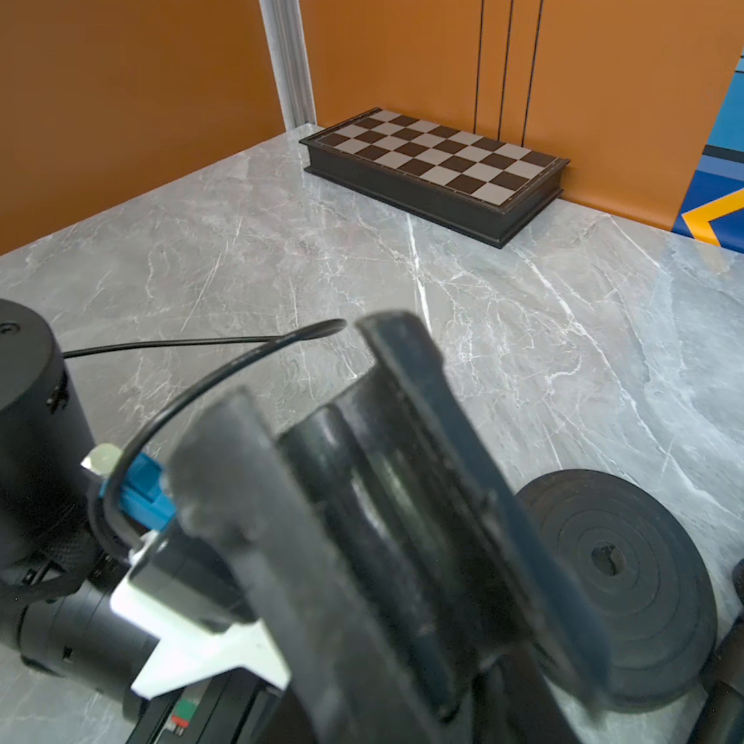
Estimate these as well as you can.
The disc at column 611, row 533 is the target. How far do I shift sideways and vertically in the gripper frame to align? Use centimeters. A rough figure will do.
10 right; 10 down

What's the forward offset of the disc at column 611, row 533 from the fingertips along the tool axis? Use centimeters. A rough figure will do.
11

